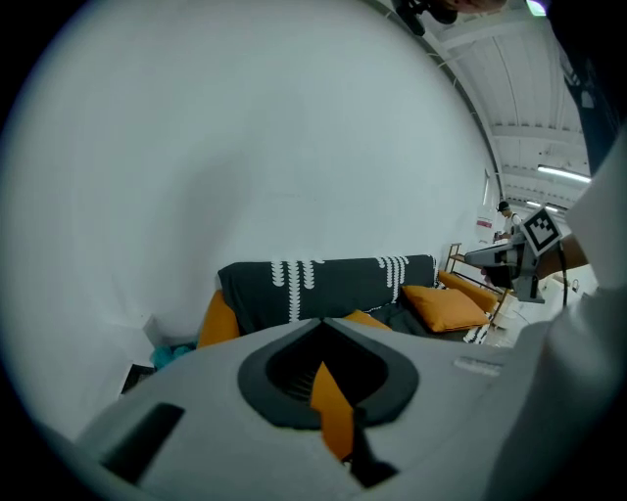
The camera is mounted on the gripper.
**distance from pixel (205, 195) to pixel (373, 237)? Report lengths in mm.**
Roughly 810 millimeters.

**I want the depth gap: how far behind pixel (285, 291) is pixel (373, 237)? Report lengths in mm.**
Roughly 221 millimeters.

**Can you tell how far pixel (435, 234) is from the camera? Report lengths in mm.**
Roughly 1104 millimeters.

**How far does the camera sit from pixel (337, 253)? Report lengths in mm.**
Roughly 726 millimeters.

